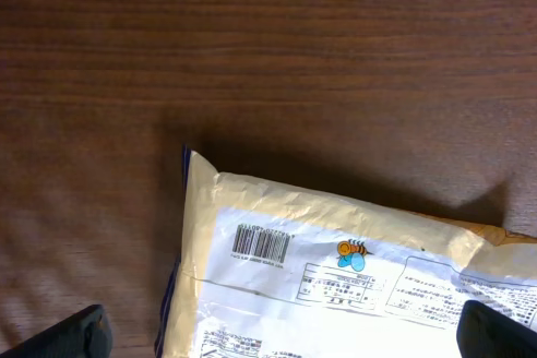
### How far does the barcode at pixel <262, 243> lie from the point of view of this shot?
Somewhere near 16.6 cm.

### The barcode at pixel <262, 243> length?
I'd say 2.4 cm.

